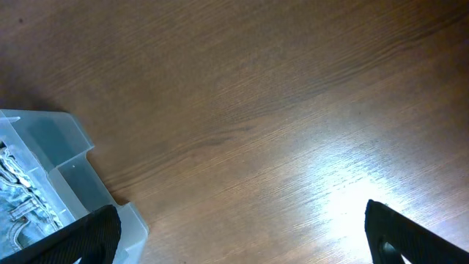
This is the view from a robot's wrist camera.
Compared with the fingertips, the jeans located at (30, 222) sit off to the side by 242 mm left.
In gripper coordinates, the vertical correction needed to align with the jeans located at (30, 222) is 145 mm down.
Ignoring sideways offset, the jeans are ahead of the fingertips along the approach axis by 137 mm.
